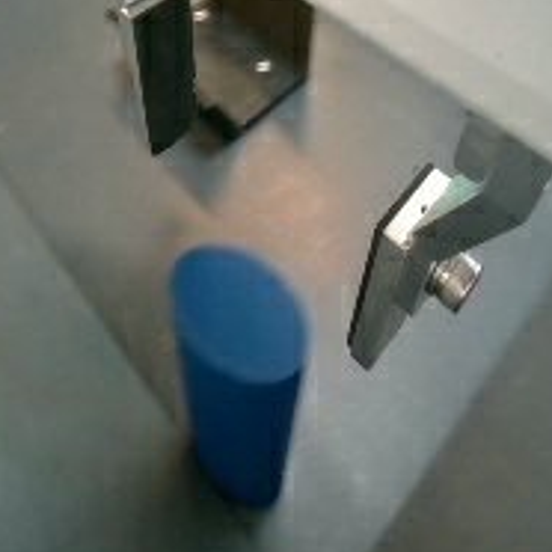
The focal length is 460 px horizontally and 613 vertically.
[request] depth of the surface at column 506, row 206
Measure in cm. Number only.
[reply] 9.0
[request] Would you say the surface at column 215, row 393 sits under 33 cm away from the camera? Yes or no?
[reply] yes
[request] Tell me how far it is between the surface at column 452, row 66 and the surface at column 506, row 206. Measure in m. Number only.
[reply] 0.028
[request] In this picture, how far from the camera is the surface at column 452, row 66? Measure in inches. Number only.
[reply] 2.8
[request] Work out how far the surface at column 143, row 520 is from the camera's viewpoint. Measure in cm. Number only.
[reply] 17.6
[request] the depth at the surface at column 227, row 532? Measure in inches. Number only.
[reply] 7.9
